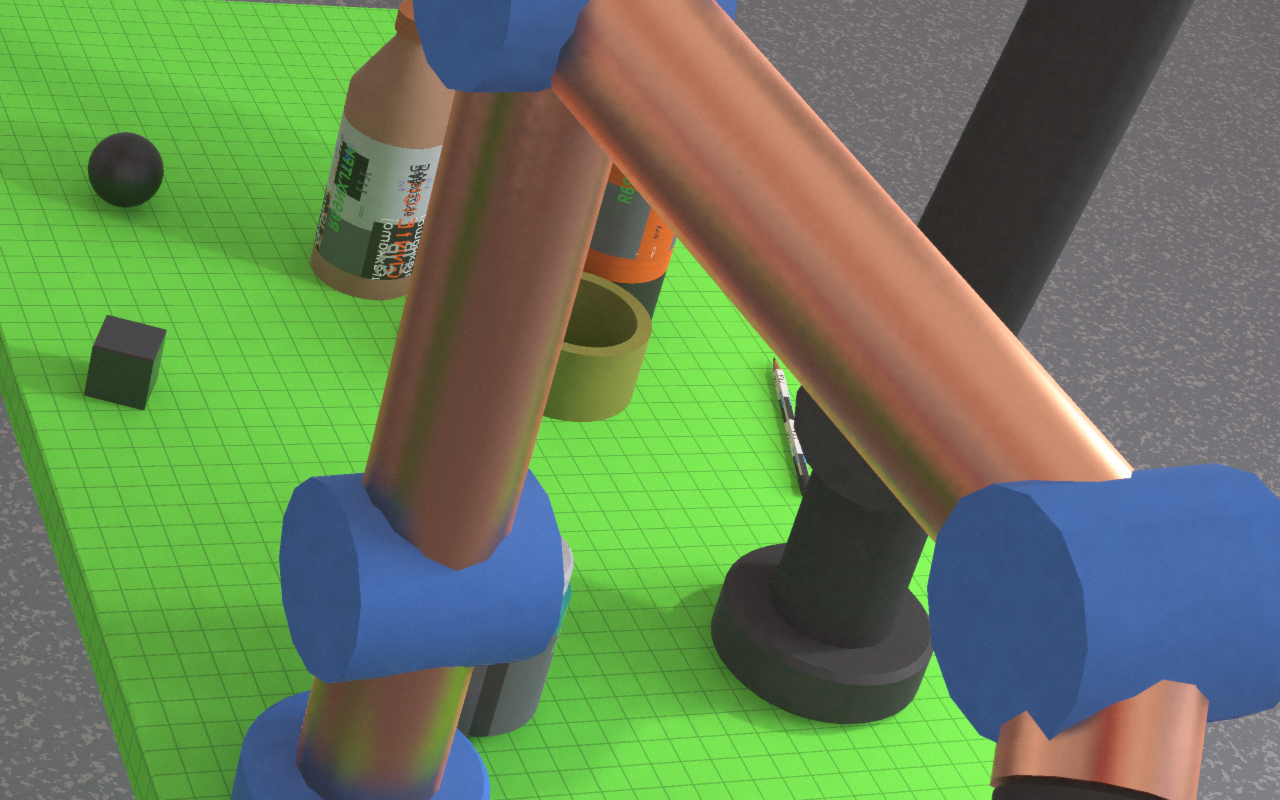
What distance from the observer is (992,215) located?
1.39 metres

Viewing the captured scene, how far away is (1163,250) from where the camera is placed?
11.370ft

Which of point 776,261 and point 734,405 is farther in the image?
point 734,405

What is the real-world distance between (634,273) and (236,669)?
1.435ft

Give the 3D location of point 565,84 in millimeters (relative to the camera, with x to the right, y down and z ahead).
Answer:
(-29, -122, 1114)

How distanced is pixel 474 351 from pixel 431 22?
14.1 centimetres

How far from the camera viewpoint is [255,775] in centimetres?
134.4

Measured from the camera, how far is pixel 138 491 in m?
1.56

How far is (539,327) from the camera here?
1.20 metres

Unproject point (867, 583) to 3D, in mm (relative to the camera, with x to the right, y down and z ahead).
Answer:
(119, 96, 1516)

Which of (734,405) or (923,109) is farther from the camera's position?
(923,109)

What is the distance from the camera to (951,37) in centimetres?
381.6

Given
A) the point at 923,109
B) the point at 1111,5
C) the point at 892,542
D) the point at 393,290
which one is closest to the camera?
the point at 1111,5

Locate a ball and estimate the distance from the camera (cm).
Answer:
(125,169), 175.5 cm

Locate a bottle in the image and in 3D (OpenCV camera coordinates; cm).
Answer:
[382,170], at (-15.3, -13.7, 171.9)

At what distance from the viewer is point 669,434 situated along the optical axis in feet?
5.68

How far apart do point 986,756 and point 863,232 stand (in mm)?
573

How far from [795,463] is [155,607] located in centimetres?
42.9

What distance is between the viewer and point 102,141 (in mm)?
1768
